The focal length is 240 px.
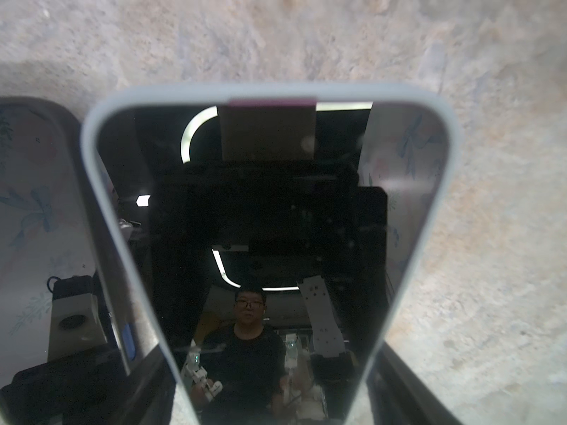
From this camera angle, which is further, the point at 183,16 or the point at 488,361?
the point at 488,361

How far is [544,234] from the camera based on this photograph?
10.9 centimetres

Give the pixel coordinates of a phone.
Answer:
(261, 220)

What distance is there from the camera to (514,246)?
0.110 meters

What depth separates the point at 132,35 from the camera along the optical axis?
0.080m

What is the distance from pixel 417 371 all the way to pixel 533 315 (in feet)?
0.194

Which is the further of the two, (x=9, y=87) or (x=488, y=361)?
(x=488, y=361)

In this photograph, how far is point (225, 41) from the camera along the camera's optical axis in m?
0.081

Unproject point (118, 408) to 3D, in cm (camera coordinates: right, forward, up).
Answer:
(-4.2, 5.9, -4.7)

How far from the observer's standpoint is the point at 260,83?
0.280 feet

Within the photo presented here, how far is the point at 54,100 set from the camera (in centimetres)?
8.5

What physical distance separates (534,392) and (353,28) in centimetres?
19.1

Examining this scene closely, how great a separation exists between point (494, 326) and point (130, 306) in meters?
0.175

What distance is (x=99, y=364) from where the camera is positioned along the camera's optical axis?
0.107 metres

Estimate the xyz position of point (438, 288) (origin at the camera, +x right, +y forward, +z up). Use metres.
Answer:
(0.071, 0.114, -0.033)

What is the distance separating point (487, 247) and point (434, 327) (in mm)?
42

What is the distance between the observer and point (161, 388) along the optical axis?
7.7 centimetres
